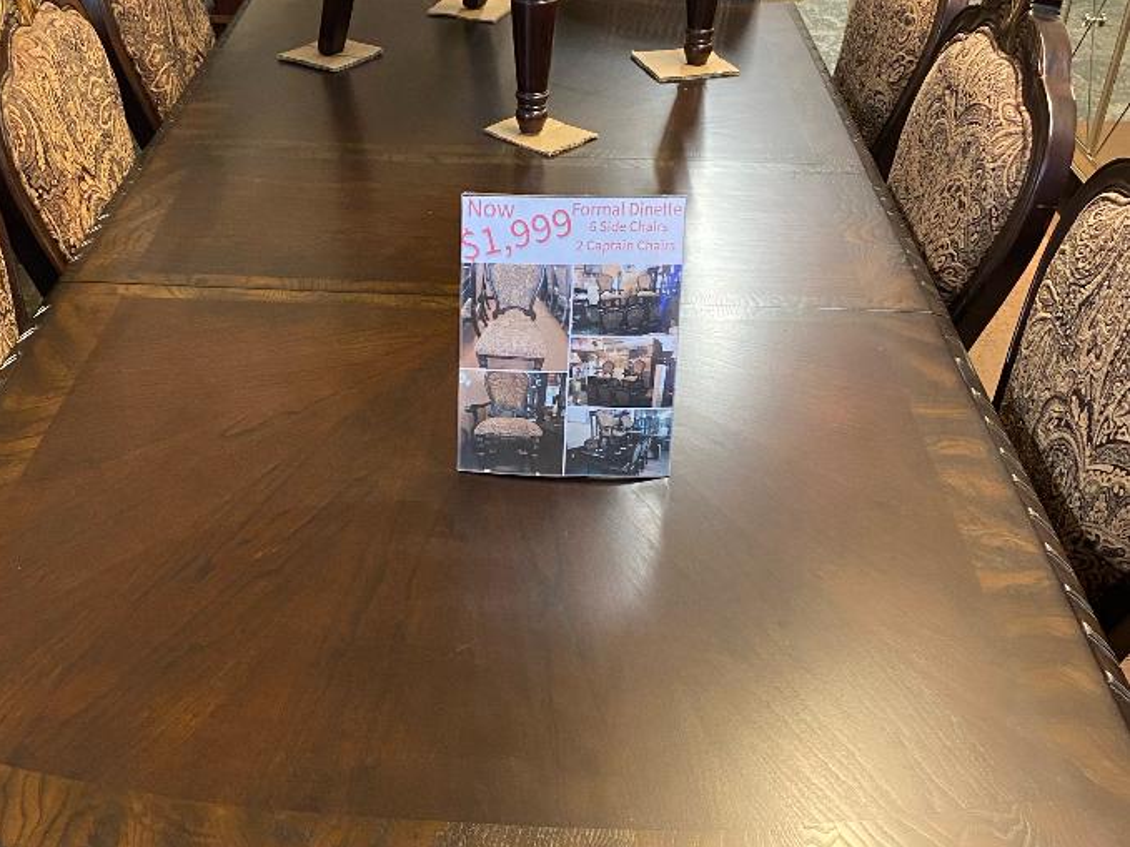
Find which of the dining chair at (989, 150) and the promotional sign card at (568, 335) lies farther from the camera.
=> dining chair
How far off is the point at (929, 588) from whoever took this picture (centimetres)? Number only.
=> 189.7
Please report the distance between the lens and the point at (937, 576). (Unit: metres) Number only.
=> 1.910
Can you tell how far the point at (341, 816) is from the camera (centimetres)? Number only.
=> 169.1
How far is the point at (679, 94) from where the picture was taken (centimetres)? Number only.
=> 293.6
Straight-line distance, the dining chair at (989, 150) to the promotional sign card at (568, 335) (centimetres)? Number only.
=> 78.3
